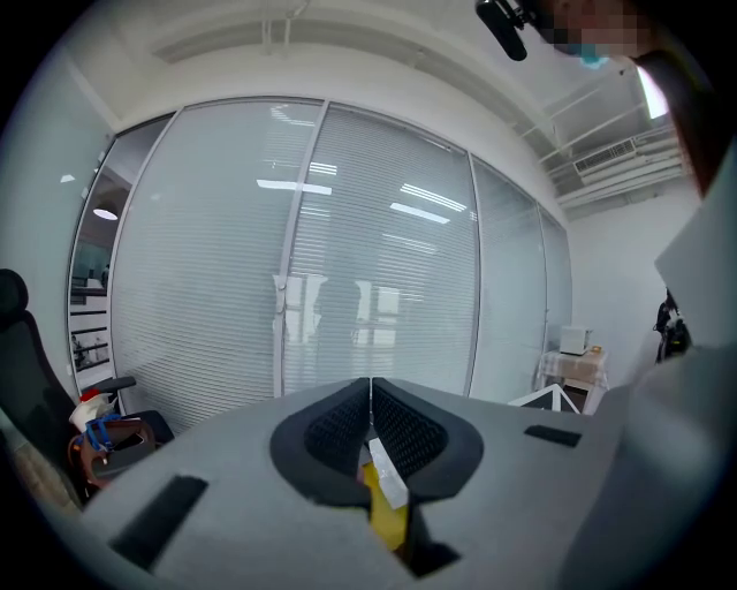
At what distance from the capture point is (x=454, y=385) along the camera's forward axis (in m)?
0.897

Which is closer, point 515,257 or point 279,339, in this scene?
point 279,339

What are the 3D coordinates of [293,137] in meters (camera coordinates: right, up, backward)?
(-0.400, 0.807, -0.677)

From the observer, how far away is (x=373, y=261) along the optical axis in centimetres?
78.1

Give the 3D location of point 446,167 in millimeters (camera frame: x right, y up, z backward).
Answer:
(493, 815, -932)

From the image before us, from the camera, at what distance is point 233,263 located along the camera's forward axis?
0.606m

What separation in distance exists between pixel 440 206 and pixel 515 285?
0.814m

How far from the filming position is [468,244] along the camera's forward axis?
94.4 centimetres

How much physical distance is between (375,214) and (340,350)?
2.135ft

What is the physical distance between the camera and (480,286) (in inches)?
37.06

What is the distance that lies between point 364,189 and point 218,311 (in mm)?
862

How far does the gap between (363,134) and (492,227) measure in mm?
1015

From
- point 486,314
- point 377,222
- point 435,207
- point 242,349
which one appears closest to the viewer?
point 242,349

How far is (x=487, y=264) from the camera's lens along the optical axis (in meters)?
0.973

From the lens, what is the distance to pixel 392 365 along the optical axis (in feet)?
2.601

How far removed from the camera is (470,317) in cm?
93.4

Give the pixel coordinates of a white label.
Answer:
(392, 485)

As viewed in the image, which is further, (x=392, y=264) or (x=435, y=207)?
(x=435, y=207)
